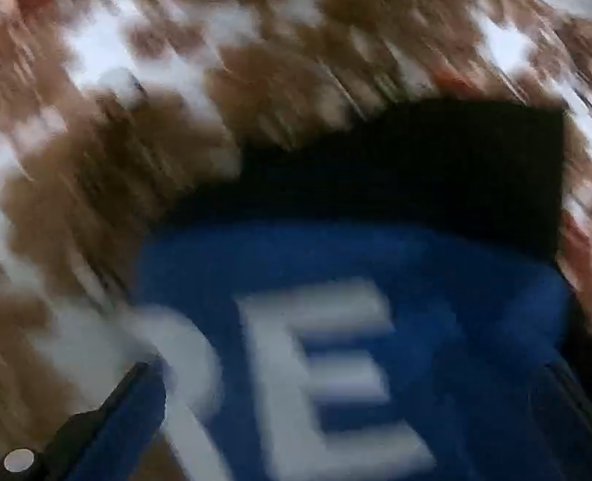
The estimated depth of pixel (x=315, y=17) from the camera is 0.472 m.
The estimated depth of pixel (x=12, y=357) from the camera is 0.257 m.
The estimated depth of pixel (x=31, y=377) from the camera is 0.254 m.
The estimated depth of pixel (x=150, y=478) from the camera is 0.238 m.
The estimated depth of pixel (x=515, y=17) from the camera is 0.530 m.
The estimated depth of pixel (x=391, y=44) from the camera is 0.486 m.
